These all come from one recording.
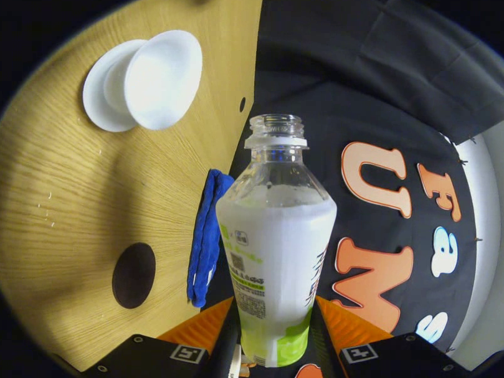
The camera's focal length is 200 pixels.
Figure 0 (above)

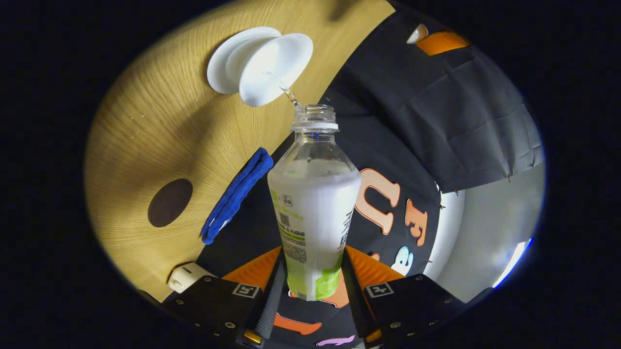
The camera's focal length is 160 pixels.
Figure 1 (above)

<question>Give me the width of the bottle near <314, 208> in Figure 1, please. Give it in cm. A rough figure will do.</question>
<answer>5</answer>
